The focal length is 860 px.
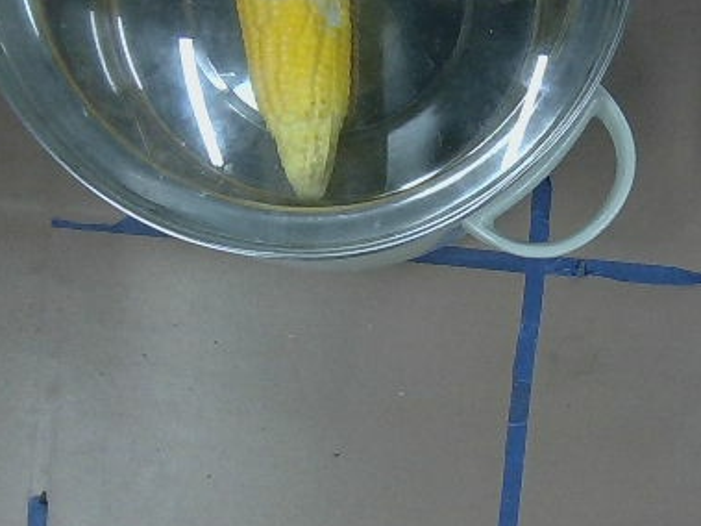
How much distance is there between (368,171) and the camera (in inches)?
15.13

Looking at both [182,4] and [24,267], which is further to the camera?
[24,267]

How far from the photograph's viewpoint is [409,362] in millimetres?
446

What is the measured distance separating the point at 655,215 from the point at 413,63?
0.146m

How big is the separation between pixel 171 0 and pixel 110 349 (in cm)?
17.7

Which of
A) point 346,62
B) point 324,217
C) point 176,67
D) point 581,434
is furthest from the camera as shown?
point 581,434

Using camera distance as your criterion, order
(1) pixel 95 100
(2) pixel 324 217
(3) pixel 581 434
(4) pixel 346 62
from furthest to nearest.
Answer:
(3) pixel 581 434, (4) pixel 346 62, (1) pixel 95 100, (2) pixel 324 217

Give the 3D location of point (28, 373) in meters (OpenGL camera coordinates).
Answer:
(-0.167, -0.058, -0.465)

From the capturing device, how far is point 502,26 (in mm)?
395

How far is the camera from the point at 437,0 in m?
0.410

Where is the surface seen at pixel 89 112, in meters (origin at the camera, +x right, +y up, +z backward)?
(-0.093, 0.054, -0.327)

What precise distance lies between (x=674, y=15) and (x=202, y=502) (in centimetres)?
35.0

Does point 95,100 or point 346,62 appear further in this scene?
point 346,62

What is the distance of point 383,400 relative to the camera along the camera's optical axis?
0.447 meters

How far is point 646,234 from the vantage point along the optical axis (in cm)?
43.4

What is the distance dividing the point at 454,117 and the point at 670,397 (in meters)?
0.185

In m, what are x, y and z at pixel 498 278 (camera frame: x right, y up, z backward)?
(0.077, -0.008, -0.442)

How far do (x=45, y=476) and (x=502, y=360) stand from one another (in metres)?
0.248

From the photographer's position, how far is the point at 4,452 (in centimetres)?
46.6

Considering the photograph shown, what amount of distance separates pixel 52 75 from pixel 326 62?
100 millimetres

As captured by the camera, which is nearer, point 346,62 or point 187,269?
point 346,62

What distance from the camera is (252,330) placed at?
454 millimetres

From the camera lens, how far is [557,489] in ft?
1.440
